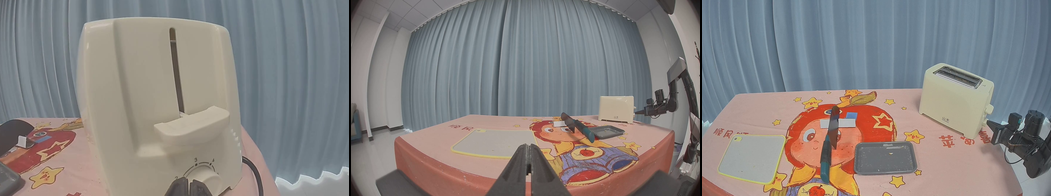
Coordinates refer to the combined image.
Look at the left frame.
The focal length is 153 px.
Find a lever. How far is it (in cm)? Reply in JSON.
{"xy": [192, 128], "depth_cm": 8.3}
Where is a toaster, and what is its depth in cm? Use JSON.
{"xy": [132, 112], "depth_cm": 8.3}
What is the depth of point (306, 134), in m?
0.83
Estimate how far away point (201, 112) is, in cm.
10.5
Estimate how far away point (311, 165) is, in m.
0.87
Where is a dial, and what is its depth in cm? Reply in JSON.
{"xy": [203, 177], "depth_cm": 9.9}
